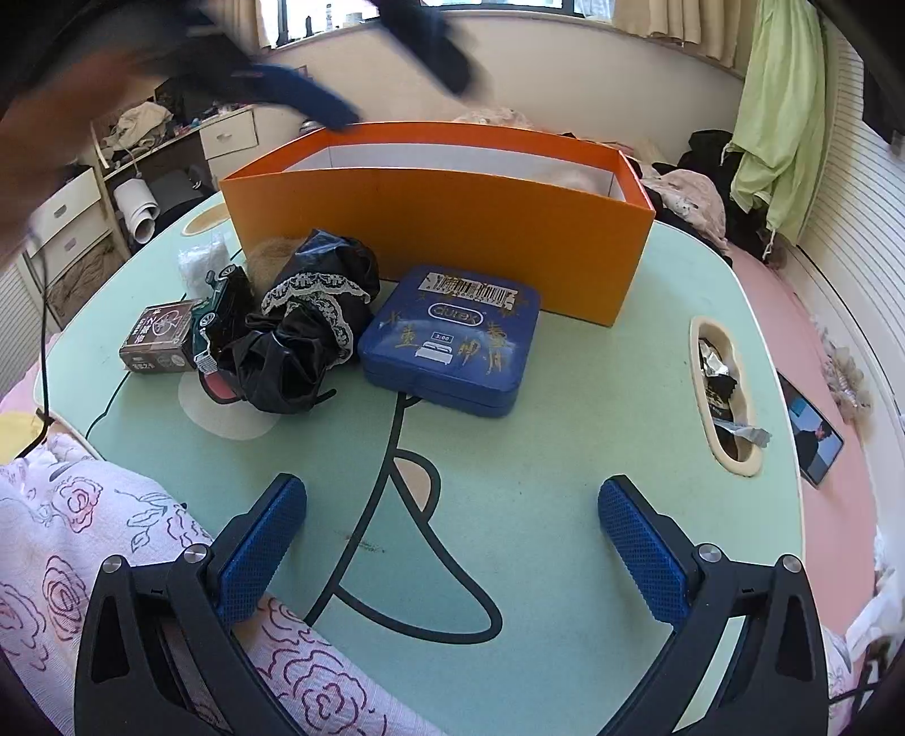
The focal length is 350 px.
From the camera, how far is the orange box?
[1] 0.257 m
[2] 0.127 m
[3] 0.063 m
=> 2
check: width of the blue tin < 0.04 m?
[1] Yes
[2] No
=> 2
